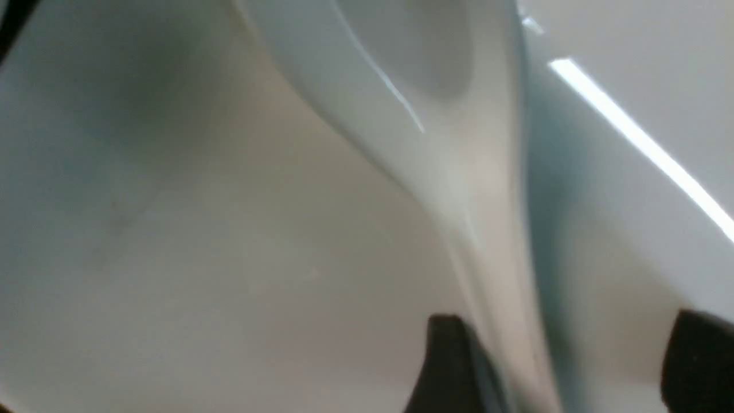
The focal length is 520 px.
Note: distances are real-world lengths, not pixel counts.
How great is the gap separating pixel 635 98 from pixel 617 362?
6.5cm

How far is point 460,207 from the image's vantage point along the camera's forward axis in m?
0.122

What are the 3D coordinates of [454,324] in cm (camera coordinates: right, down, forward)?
(1.7, 2.4, 11.6)

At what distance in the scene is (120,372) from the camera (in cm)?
12.8

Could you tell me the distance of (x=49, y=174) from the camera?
4.66 inches

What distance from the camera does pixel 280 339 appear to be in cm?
12.9

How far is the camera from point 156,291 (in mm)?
126

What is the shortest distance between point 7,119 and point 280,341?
0.259 feet

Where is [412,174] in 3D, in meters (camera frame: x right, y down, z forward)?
(0.008, -0.010, 0.121)

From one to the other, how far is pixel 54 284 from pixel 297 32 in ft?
0.270

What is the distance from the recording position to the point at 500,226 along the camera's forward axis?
0.402ft

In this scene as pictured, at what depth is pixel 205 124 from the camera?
4.69 inches

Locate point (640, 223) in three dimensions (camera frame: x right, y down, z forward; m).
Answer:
(0.062, 0.002, 0.123)

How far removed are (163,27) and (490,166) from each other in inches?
3.10

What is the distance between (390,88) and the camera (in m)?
0.119

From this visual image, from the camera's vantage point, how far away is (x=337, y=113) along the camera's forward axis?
0.387 ft

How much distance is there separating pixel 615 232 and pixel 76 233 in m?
0.126

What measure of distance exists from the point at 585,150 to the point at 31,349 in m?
0.140
